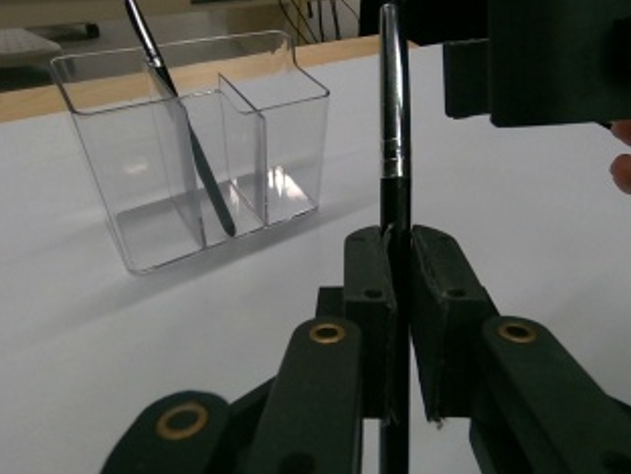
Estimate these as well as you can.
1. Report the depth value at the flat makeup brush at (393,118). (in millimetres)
roughly 86 millimetres
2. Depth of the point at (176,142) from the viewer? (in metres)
roughly 0.216 metres
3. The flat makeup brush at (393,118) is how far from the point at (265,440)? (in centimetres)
roughly 6.2 centimetres
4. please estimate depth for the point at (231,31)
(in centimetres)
roughly 211.4 centimetres
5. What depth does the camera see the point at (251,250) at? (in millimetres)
roughly 277 millimetres
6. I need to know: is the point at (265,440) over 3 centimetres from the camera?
yes
